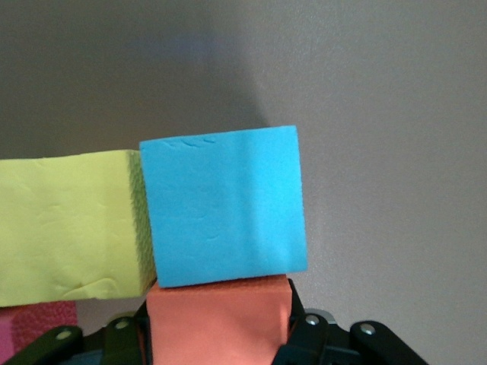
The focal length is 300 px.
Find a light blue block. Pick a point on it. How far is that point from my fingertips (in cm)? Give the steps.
Where the fingertips would meet: pixel (225, 290), depth ~ 16.4 cm
Light blue block: pixel (224, 190), depth ~ 11.5 cm
Ahead = object depth - fingertip depth = 11.5 - 16.4 = -4.9 cm
Right of the fingertips ~ 0.3 cm
Down from the fingertips ~ -5.7 cm
Straight-line distance = sqrt(ahead**2 + right**2 + down**2) = sqrt((-4.9)**2 + 0.3**2 + (-5.7)**2) = 7.5 cm
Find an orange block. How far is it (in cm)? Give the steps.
Location: (232, 322)
Edges: (150, 327), (288, 319)
Size in pixels = sqrt((288 - 150)**2 + (327 - 319)**2) = 138 px
Physical size ~ 5.6 cm
Distance = focal length * physical size / size in pixels = 300 * 5.6 / 138 = 12.2 cm
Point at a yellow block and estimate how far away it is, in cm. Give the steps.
Location: (74, 231)
Edges: (67, 156), (78, 299)
Size in pixels = sqrt((78 - 67)**2 + (299 - 156)**2) = 143 px
Physical size ~ 5.7 cm
Distance = focal length * physical size / size in pixels = 300 * 5.7 / 143 = 12.0 cm
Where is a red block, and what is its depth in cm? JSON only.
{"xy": [23, 322], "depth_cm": 12.4}
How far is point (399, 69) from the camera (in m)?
0.17
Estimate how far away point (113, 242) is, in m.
0.12
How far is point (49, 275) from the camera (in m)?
0.12
